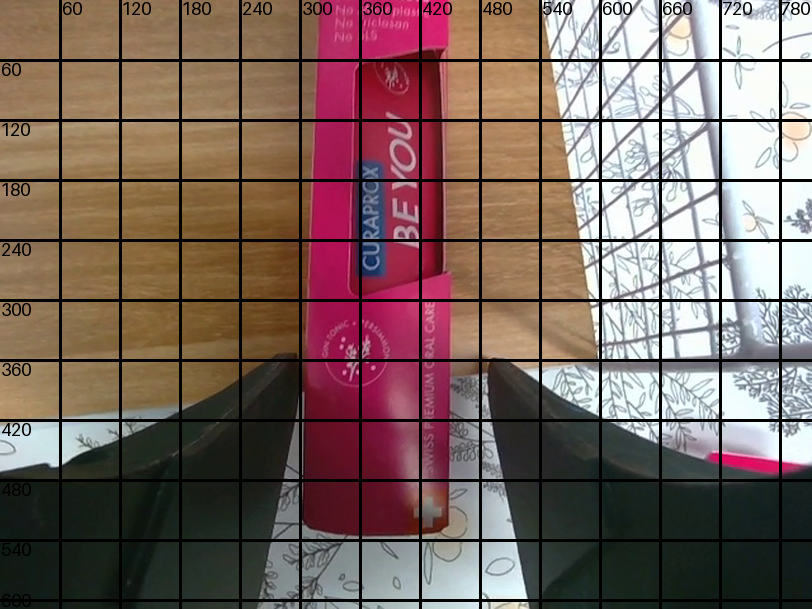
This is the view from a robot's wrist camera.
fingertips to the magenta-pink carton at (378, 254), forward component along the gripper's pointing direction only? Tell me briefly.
Close to 1.5 cm.

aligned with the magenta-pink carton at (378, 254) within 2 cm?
No

